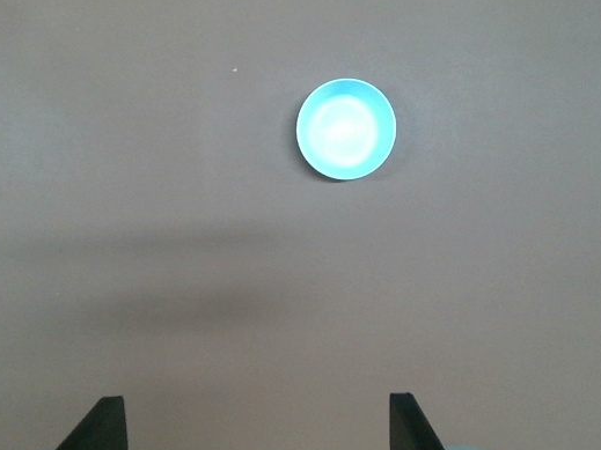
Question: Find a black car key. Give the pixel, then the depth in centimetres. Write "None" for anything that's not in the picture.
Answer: None

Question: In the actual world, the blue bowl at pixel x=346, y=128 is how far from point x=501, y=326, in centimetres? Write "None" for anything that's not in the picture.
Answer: 34.6 centimetres

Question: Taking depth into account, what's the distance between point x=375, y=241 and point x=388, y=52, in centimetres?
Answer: 24.2 centimetres

